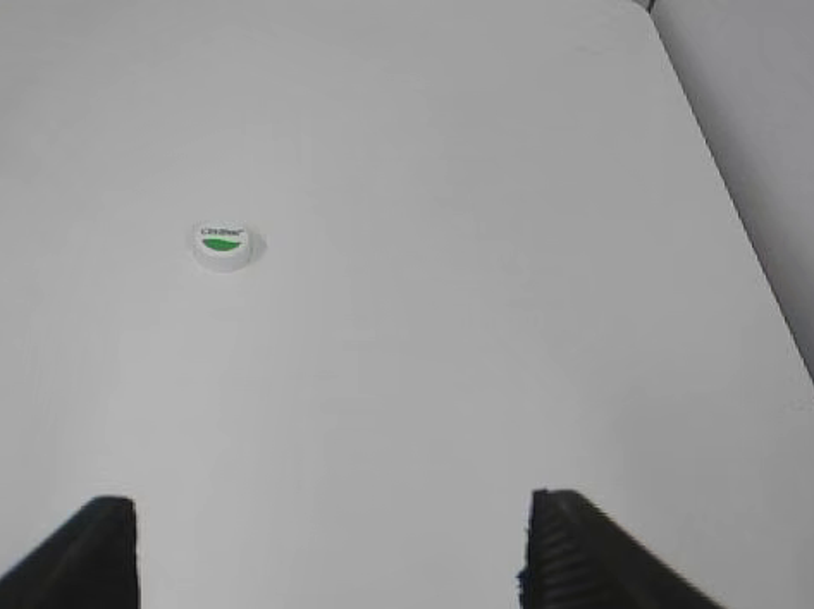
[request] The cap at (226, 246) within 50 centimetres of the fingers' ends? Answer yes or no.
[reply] Yes.
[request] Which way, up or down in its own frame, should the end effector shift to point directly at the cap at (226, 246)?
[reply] Down.
